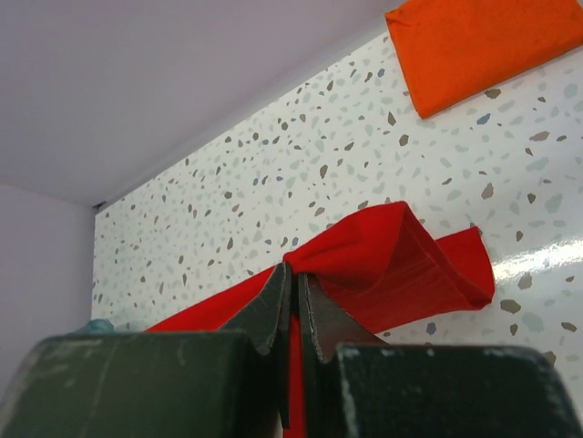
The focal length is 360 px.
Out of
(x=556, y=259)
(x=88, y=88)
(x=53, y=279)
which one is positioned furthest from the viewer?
(x=53, y=279)

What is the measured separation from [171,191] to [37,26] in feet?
1.254

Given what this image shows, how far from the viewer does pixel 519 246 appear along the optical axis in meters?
0.428

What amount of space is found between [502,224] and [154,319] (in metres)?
0.674

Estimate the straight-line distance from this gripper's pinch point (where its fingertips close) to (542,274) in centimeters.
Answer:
38.6

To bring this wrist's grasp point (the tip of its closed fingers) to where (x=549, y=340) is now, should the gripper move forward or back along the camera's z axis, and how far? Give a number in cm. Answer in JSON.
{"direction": "forward", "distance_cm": 24.2}

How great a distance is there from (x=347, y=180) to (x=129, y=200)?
617 millimetres

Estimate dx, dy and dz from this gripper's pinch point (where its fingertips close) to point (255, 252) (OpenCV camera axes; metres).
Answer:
(-0.077, 0.032, 0.499)

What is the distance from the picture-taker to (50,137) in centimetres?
74.1

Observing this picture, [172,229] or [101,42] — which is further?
[172,229]

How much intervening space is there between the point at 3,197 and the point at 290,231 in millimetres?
738

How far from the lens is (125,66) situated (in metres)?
0.612

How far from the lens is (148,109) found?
71.5 centimetres

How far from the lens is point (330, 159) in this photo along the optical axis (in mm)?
607

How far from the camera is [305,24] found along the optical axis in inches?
23.60

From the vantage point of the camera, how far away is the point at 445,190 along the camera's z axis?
0.491m

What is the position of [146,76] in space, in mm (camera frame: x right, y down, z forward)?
(-275, -267, 640)

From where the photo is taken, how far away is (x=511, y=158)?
45.5 centimetres

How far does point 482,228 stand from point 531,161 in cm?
10.1

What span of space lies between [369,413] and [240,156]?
0.728 metres

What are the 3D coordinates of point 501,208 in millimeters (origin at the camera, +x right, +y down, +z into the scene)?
(255, -20, 448)

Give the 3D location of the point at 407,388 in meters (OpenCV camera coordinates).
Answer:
(0.009, 0.014, 0.031)

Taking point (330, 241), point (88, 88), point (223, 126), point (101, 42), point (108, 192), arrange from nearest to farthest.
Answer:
point (330, 241)
point (101, 42)
point (88, 88)
point (223, 126)
point (108, 192)

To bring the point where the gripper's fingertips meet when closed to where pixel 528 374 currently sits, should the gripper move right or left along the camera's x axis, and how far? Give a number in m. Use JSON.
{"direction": "right", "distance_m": 0.022}

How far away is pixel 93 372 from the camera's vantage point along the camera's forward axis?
31 millimetres

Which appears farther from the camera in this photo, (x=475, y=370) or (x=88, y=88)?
(x=88, y=88)

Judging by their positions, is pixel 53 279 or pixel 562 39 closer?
pixel 562 39
